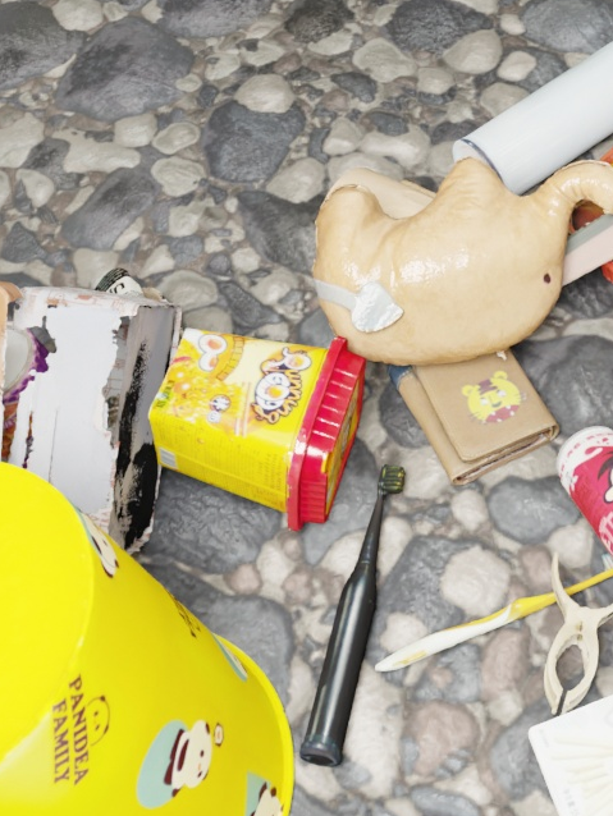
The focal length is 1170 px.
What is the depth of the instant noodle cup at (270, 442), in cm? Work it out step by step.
Edges: (149, 419), (360, 419)
Actual span ≈ 14.4 cm
Span in the image = 360 − 149 = 211 px
Distance = focal length × actual span / span in the image = 1170 × 14.4 / 211 = 79.8 cm
